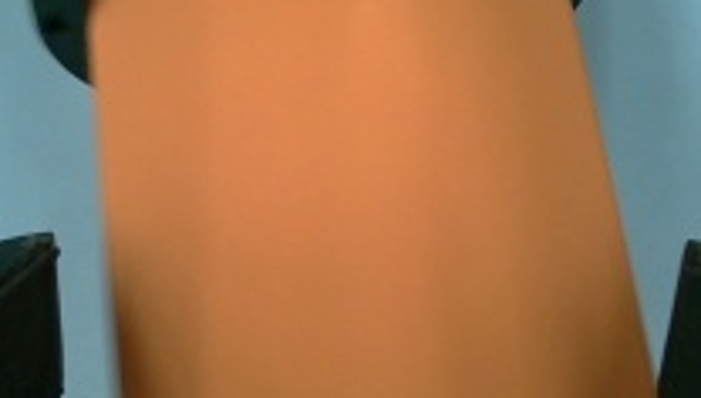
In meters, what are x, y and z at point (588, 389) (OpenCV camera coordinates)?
(0.029, 0.024, 0.093)

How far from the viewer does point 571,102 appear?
0.10 m

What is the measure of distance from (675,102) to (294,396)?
0.16 metres

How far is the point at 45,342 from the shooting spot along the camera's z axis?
0.08m

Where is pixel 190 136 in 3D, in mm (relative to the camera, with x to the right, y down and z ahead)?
(-22, -8, 97)

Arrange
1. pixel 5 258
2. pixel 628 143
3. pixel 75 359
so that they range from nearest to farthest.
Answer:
1. pixel 5 258
2. pixel 75 359
3. pixel 628 143

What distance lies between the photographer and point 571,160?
0.331ft

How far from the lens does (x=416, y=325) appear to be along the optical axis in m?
0.09

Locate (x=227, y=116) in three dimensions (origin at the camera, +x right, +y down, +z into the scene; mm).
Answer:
(-17, -11, 98)

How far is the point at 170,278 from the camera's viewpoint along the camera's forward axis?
0.09 metres

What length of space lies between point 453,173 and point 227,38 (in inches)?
1.41

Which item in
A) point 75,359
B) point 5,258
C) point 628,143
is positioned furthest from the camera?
point 628,143

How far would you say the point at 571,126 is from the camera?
4.01 inches

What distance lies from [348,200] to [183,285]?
0.02m

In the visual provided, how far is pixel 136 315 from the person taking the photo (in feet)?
0.30

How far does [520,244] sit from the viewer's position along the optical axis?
0.321ft

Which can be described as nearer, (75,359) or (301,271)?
(301,271)

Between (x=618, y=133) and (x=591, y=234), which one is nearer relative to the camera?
(x=591, y=234)

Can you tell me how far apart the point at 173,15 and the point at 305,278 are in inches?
1.81

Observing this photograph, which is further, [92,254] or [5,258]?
[92,254]

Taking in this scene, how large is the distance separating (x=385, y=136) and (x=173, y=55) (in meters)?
0.03

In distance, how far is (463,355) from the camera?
0.09m

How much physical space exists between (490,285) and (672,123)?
0.448ft
